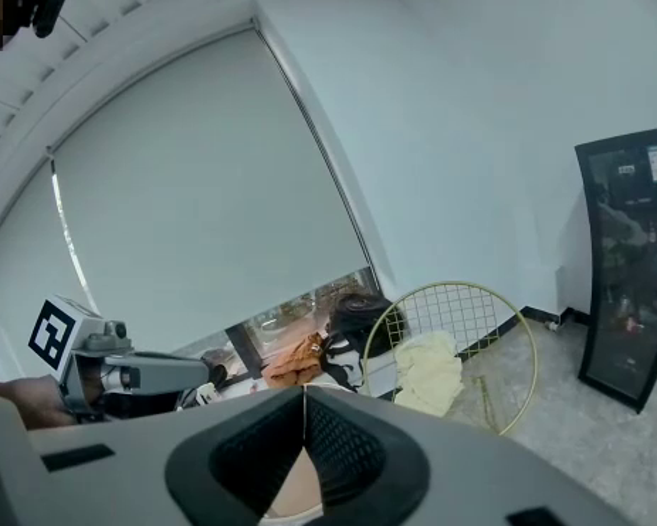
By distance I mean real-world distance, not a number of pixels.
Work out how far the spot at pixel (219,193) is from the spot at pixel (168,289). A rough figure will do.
0.62 metres.
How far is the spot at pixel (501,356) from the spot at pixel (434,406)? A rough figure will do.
0.92 metres.
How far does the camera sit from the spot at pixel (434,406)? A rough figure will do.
0.56 metres.
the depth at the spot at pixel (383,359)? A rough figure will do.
1.09 metres.
